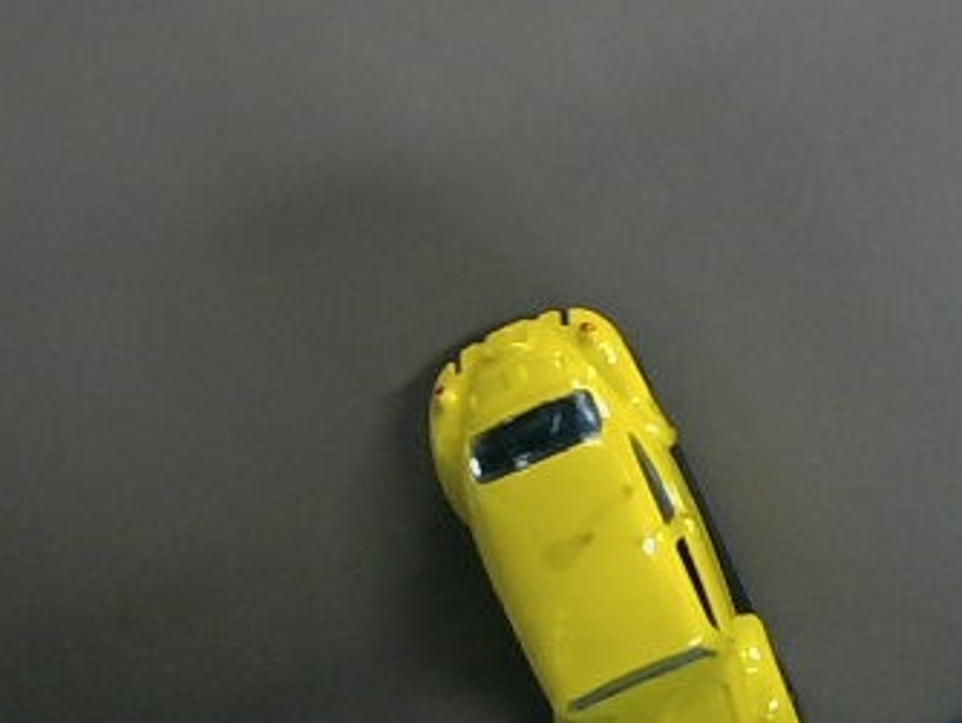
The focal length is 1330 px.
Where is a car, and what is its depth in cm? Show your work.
Position in the image: (557, 456)
Endpoints: (508, 614), (706, 527)
Size in the image = √((706 − 508)² + (614 − 527)²) = 216 px
Physical size ≈ 4.0 cm
Distance from the camera = focal length × physical size ÷ size in the image = 1330 × 4.0 ÷ 216 = 24.6 cm
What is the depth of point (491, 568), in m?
0.249
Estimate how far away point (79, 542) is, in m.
0.285
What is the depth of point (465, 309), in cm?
28.1
